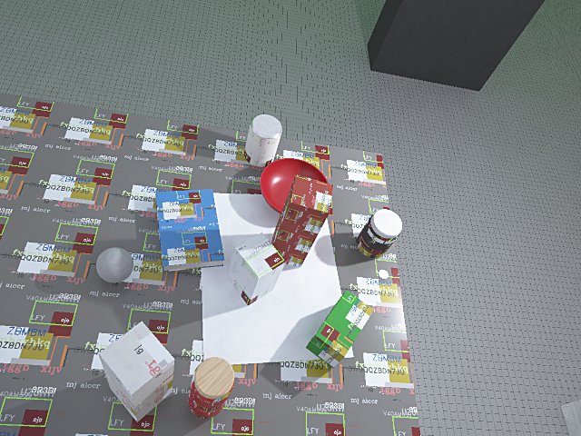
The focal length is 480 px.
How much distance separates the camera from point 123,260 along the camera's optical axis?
0.879 m

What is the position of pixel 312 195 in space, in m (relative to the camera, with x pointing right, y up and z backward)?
(0.040, 0.040, -0.864)

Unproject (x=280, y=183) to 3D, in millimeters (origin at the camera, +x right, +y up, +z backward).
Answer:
(-23, 83, -1132)

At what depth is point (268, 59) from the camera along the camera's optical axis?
2.333 meters

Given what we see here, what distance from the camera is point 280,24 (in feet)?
8.229

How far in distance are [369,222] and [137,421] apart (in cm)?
58.6

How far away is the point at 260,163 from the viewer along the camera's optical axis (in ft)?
3.722

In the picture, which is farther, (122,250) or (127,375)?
(122,250)

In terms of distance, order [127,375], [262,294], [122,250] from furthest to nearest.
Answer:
[262,294] → [122,250] → [127,375]

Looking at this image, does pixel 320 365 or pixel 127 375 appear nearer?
pixel 127 375

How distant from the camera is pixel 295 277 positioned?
1.009 meters

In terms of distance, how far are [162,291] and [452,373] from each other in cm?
115.3

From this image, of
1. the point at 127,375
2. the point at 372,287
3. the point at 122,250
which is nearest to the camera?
the point at 127,375

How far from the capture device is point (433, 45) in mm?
2339

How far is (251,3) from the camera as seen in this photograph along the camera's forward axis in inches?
100.60

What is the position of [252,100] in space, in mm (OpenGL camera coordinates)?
(-170, 532, -2155)

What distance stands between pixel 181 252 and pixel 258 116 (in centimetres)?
36.2

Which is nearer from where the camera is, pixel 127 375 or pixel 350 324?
pixel 127 375

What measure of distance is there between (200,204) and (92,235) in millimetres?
224

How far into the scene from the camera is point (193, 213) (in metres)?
1.009

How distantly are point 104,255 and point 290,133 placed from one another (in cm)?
133.8

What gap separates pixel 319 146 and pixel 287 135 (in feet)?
2.860

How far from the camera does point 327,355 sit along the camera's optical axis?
0.897 meters
